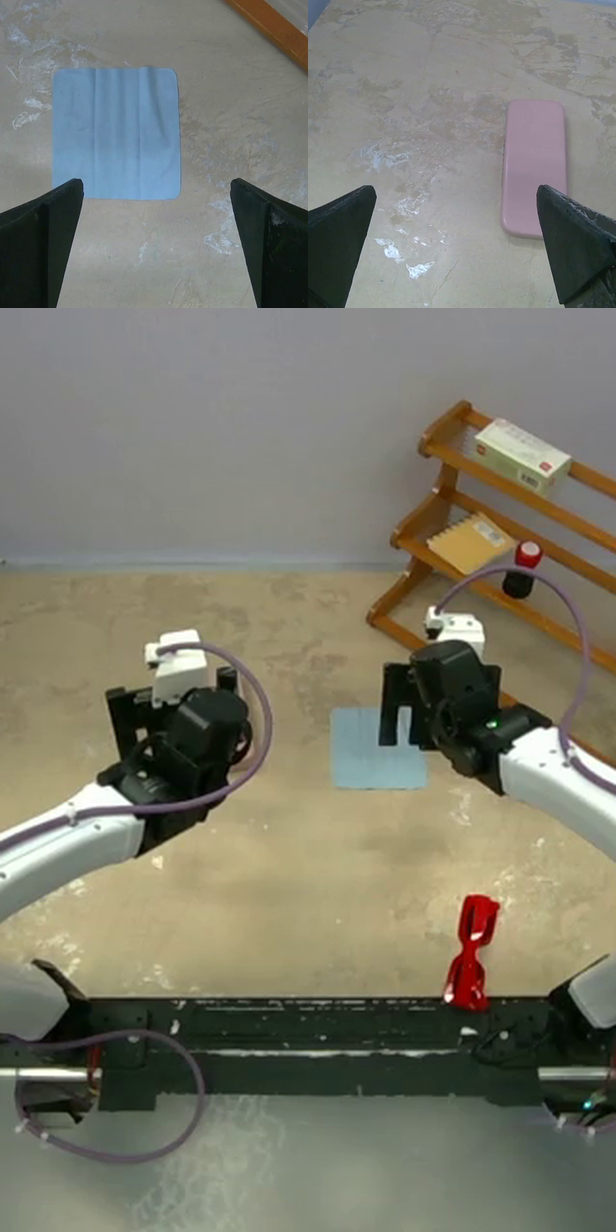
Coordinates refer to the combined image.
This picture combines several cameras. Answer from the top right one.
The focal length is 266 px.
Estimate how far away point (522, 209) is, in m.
0.276
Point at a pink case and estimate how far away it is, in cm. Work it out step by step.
Location: (534, 166)
Edge pixels: (532, 237), (537, 100)
Size in pixels = sqrt((537 - 532)**2 + (237 - 100)**2) = 137 px
Actual size ~ 16.1 cm
Distance from the camera = focal length * actual size / size in pixels = 266 * 16.1 / 137 = 31.3 cm
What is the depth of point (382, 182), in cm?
33.2
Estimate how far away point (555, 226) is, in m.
0.117
